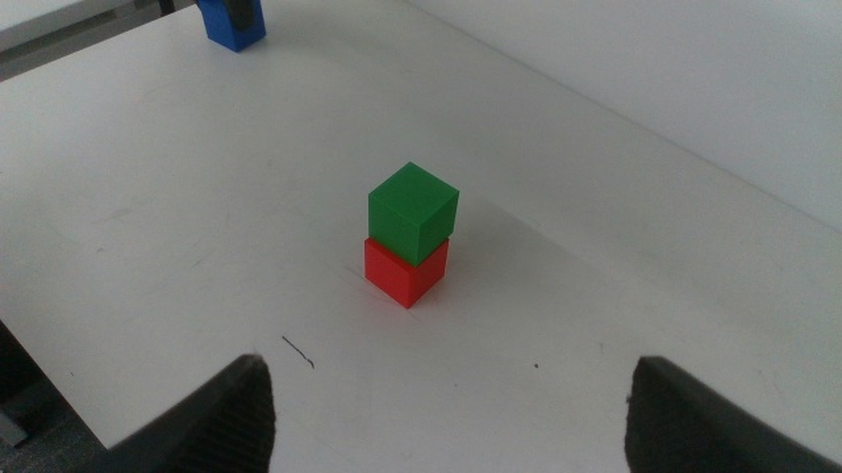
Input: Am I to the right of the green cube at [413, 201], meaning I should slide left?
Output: Yes.
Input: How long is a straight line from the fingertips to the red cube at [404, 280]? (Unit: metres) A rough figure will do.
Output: 0.35 metres.
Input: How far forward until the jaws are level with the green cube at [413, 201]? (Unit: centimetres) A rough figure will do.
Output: 31 centimetres.
